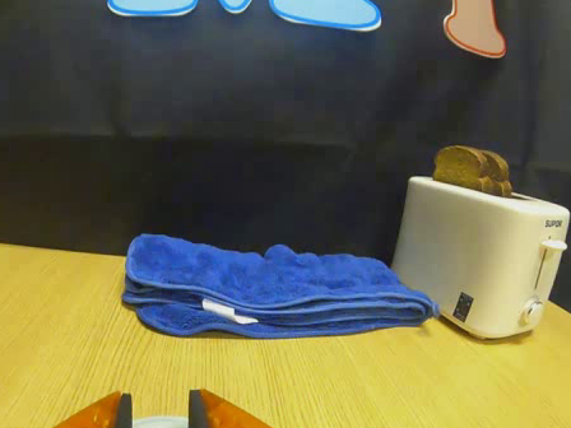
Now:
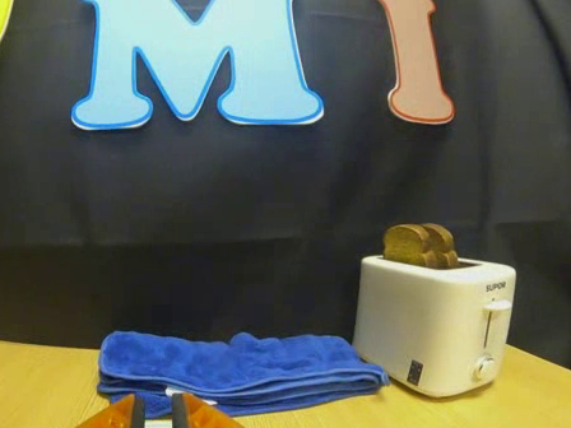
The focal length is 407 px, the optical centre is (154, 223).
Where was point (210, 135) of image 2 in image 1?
[259, 31]
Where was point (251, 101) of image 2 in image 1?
[305, 1]
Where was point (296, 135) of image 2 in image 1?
[349, 43]
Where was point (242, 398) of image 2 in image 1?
[285, 316]
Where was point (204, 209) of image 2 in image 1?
[248, 109]
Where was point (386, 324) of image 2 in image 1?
[434, 251]
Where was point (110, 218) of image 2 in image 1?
[143, 112]
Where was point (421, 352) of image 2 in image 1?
[471, 284]
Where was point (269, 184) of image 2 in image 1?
[319, 90]
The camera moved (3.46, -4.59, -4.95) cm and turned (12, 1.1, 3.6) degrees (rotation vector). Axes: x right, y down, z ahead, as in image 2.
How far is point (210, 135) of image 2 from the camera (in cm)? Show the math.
In image 1: (259, 31)
Lens distortion: too large to triangulate
Depth ~ 59.4 cm
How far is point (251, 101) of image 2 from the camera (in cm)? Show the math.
In image 1: (305, 1)
Lens distortion: too large to triangulate
Depth ~ 58.4 cm
